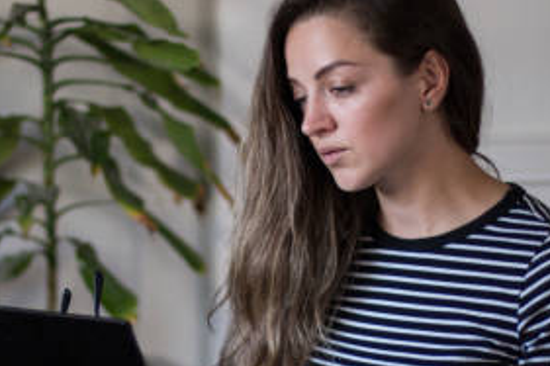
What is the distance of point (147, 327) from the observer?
2815 mm

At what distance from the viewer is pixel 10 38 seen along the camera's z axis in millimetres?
2465

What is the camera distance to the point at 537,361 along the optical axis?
4.54 ft

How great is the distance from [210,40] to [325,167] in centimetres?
116

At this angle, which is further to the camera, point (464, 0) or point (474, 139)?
point (464, 0)

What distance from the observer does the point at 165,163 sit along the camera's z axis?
277cm

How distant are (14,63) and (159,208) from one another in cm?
42

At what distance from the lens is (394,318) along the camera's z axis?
1520 mm

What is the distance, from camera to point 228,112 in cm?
268

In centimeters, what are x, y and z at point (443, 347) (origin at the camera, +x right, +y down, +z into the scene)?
(18, 18, 146)

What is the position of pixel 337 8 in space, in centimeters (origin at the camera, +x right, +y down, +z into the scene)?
(7, -19, 150)

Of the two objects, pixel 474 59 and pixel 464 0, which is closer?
pixel 474 59

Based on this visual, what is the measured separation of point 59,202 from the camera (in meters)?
2.75

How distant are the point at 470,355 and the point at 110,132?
1191 mm

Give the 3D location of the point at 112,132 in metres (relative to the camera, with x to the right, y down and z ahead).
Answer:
(-0.30, -0.09, 2.49)

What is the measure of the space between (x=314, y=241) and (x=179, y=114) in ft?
4.03

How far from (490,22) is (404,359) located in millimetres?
1437

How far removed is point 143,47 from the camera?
7.87 ft

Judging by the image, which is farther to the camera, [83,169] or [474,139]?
[83,169]

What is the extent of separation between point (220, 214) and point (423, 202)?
1183 millimetres

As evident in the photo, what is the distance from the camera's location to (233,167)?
106 inches
